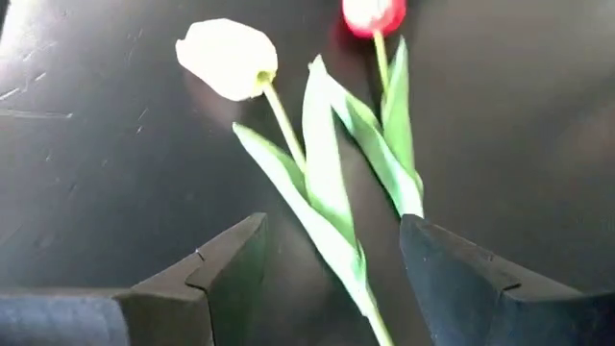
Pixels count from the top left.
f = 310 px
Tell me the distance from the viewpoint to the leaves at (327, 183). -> 136 millimeters
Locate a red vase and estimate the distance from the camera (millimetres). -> Red vase not found
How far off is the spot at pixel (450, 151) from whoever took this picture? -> 169 millimeters
